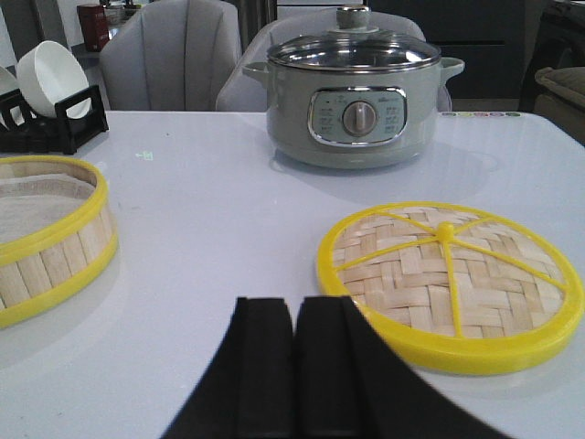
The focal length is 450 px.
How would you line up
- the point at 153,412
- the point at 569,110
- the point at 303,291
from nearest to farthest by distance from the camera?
the point at 153,412, the point at 303,291, the point at 569,110

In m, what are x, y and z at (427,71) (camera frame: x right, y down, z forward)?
(0.173, -0.172, 0.568)

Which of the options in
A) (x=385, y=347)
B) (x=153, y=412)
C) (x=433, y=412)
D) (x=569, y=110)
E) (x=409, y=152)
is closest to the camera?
(x=433, y=412)

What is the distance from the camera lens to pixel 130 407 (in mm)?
297

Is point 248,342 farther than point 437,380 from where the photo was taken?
No

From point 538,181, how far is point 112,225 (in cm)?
51.9

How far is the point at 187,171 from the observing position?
63.3 cm

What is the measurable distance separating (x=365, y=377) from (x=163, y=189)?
1.756ft

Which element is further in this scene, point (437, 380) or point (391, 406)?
point (437, 380)

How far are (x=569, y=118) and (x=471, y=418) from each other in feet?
5.29

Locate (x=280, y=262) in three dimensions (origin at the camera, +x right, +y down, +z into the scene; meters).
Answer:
(-0.009, 0.052, 0.439)

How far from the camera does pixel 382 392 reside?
7.7 centimetres

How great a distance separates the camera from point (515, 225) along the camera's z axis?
0.45 meters

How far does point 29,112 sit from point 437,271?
0.70 meters

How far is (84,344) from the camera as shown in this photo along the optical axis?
13.69 inches

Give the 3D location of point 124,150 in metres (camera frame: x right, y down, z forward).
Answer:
(-0.258, -0.092, 0.708)

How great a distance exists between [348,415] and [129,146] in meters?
0.71

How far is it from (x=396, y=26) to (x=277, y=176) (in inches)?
21.51

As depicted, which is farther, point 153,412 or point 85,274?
point 85,274

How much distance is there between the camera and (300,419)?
78 millimetres

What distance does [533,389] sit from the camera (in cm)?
30.6

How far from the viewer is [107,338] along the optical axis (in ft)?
1.16

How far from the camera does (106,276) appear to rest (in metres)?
0.42
